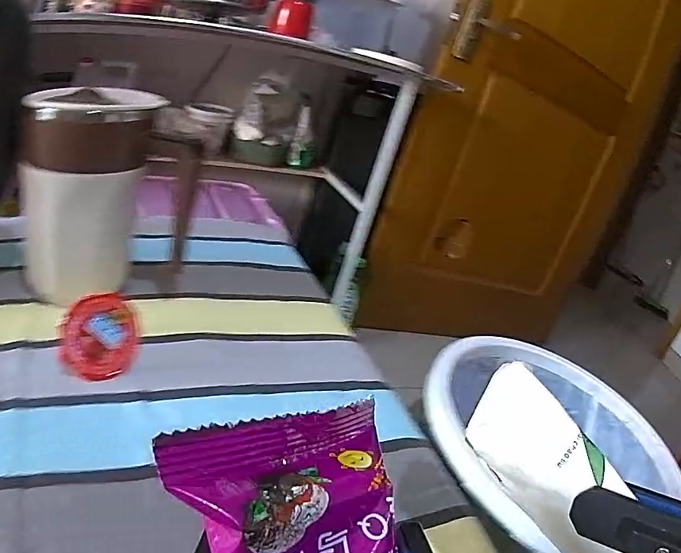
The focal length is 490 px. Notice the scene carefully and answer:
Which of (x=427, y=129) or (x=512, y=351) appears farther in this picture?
(x=427, y=129)

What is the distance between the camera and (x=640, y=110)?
131.4cm

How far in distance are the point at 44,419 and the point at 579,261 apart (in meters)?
1.68

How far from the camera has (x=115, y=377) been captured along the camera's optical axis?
245 mm

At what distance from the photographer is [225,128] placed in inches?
46.72

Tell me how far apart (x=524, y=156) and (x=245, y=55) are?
804 millimetres

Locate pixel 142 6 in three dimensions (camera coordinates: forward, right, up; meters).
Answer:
(0.951, -0.429, 0.662)

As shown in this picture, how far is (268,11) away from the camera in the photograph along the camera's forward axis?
35.38 inches

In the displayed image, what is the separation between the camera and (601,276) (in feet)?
9.38

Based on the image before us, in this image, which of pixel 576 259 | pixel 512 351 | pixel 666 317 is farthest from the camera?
pixel 666 317

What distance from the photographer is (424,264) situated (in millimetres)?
1379

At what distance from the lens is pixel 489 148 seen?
1251mm

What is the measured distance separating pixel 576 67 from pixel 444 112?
446 millimetres

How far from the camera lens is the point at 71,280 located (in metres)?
0.28

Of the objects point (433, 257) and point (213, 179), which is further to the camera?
point (433, 257)

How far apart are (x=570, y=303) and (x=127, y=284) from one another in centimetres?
246.4

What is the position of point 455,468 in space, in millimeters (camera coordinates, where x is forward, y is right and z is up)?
(266, 69, -110)

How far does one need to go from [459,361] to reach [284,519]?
30.6cm

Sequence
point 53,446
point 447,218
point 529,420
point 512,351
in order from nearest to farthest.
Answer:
1. point 529,420
2. point 53,446
3. point 512,351
4. point 447,218

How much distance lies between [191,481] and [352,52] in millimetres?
959

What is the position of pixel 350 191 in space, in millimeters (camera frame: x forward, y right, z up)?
(1177, 24, 207)

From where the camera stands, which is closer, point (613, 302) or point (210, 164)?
point (210, 164)

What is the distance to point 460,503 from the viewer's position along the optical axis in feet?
0.78
